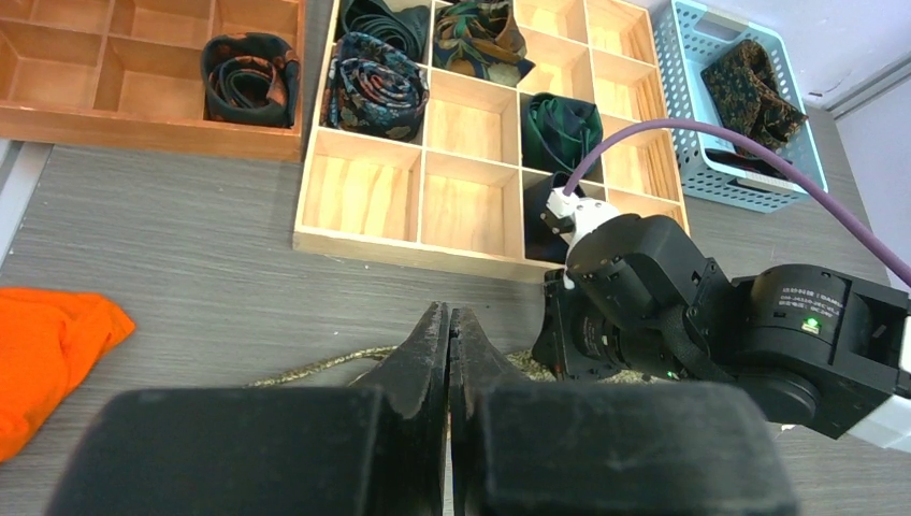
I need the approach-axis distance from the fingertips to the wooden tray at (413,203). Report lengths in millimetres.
Along where the gripper points, the separation between its tips and the wooden tray at (413,203) is 275 millimetres.

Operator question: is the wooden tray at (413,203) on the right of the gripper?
Nope

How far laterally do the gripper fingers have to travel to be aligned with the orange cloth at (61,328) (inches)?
To be in line with the orange cloth at (61,328), the fingertips should slide 11.3 inches left.

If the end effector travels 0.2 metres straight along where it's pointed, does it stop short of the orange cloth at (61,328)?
Nope

